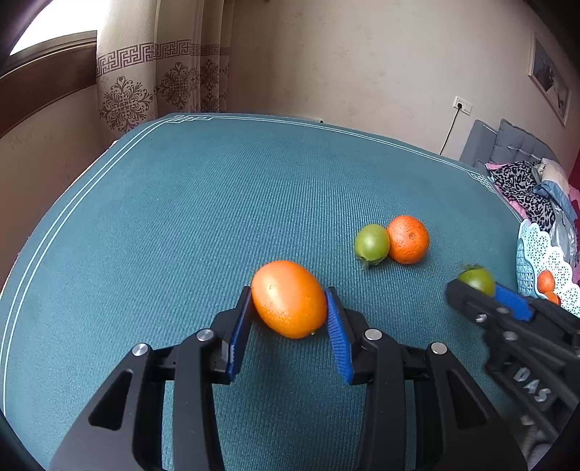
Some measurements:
Now determine: the surface at x=154, y=73 or the oval orange fruit at x=288, y=298, which is farther from the camera?
A. the oval orange fruit at x=288, y=298 B. the surface at x=154, y=73
B.
The teal tablecloth at x=203, y=202 is how far from the camera?
A. 26.8 cm B. 8.6 cm C. 18.3 cm D. 12.6 cm
C.
So how far away from us is the surface at x=325, y=119 in this picture?
A. 76.5 cm B. 121.7 cm C. 193.4 cm D. 307.5 cm
B.
What's the depth to the surface at x=173, y=200?
A. 18.0 cm B. 3.9 cm C. 1.8 cm D. 8.4 cm
A.
Is the surface at x=226, y=415 at less than 20 cm from the camera?
A. Yes B. No
A.
What's the depth of the surface at x=297, y=247 in this frame?
A. 27.7 cm B. 16.6 cm
B.
Tell me by how much the surface at x=263, y=229 is farther from the camera than the surface at x=290, y=355.
A. 2.5 cm B. 1.6 cm C. 6.1 cm D. 3.9 cm
C.
